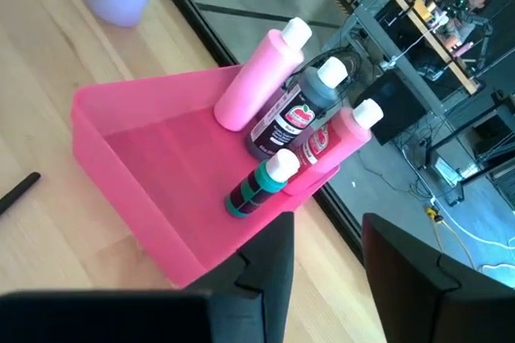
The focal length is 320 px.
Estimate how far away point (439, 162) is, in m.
3.084
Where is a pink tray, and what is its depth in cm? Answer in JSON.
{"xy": [163, 160], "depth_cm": 33.7}
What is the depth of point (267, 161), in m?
0.315
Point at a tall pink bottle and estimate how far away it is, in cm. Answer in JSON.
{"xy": [276, 58], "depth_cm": 34.7}
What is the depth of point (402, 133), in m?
2.864
